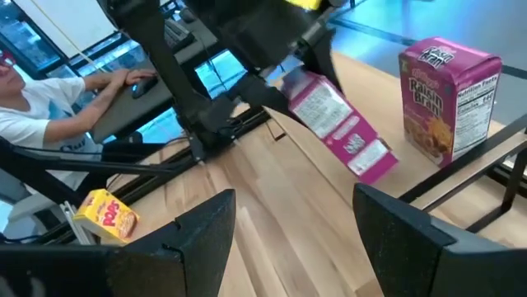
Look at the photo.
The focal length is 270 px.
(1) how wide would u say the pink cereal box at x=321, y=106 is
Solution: I'd put it at 4.3 cm.
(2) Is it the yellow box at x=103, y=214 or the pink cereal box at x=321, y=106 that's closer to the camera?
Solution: The nearer one is the pink cereal box.
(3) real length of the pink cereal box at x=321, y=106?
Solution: I make the pink cereal box at x=321, y=106 about 14.2 cm.
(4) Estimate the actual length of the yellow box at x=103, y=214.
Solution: Best guess, 12.9 cm.
